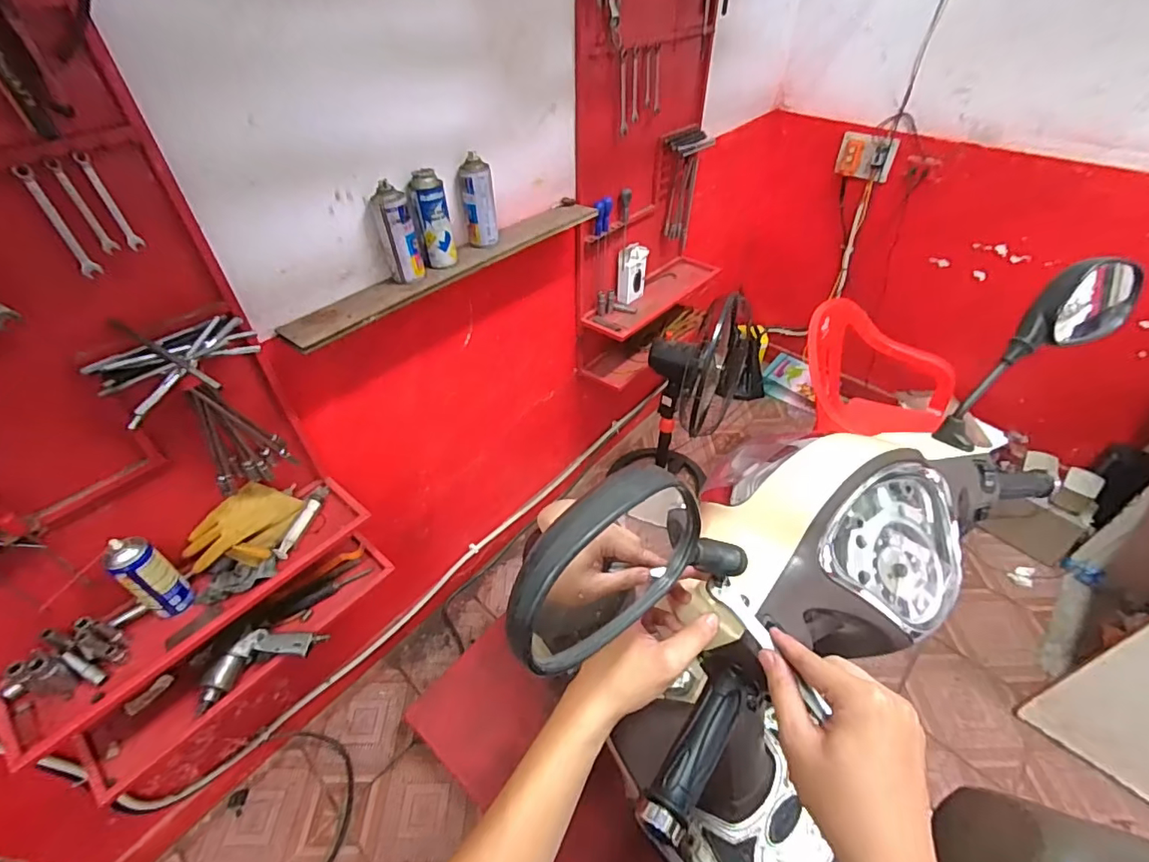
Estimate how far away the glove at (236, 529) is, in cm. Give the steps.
Edges: (192, 575), (278, 489)
Physical size ≈ 22.5 cm
Size in the image = sqrt((278 - 192)^2 + (575 - 489)^2) = 122 px
Focal length ≈ 520 px
Distance from the camera = focal length * physical size / size in the image = 520 * 22.5 / 122 = 95.9 cm
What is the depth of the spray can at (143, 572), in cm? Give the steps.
Edges: (110, 539), (185, 611)
Physical size ≈ 17.1 cm
Size in the image = sqrt((185 - 110)^2 + (611 - 539)^2) = 104 px
Distance from the camera = focal length * physical size / size in the image = 520 * 17.1 / 104 = 85.5 cm
